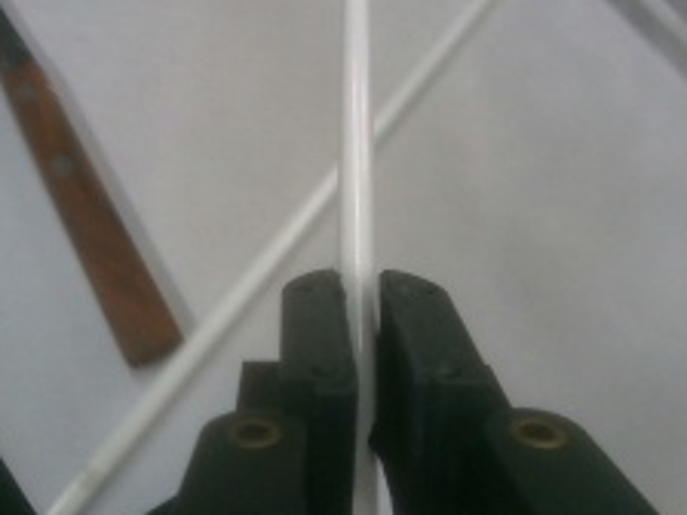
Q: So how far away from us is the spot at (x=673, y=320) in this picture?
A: The depth of the spot at (x=673, y=320) is 18.5 cm.
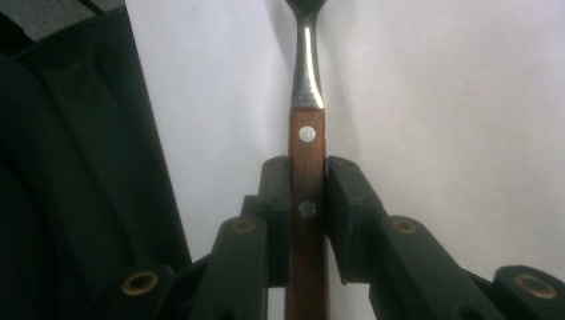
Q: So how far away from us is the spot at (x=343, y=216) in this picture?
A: The depth of the spot at (x=343, y=216) is 7.4 cm.
